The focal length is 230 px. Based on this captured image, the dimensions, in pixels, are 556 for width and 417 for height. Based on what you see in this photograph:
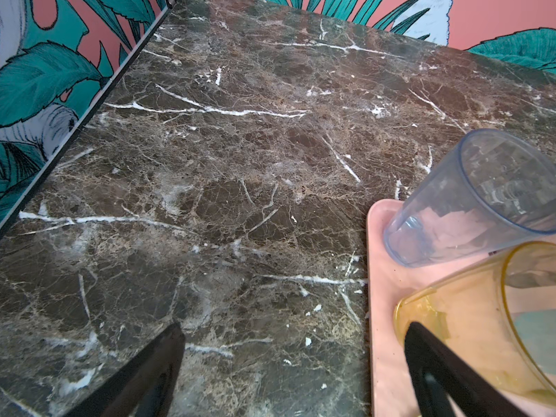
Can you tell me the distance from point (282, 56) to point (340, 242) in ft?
1.083

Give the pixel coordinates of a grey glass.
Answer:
[471,202]

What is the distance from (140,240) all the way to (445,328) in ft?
0.948

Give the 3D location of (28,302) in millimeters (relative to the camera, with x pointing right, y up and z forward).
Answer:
(-228, -81, 232)

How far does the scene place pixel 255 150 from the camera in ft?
1.062

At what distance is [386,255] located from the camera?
27.1 centimetres

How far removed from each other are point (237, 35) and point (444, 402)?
1.693ft

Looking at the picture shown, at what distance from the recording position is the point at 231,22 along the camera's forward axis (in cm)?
44.3

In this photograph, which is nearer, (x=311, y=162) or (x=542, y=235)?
(x=542, y=235)

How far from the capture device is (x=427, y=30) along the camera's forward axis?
1.570 ft

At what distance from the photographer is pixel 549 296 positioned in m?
0.150

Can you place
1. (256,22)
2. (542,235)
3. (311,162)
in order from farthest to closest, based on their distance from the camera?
(256,22), (311,162), (542,235)

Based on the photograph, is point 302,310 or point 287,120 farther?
point 287,120

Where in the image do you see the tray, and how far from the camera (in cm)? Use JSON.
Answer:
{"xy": [380, 288], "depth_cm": 25.5}

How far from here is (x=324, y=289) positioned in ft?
0.834

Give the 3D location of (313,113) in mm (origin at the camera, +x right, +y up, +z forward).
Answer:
(56, 140, 363)

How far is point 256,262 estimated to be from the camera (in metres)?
0.261

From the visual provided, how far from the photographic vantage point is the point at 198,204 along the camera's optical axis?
284 mm

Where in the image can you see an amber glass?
(506, 325)

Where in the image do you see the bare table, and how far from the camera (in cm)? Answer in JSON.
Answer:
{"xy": [218, 180], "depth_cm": 30.0}

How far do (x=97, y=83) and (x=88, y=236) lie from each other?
0.275m
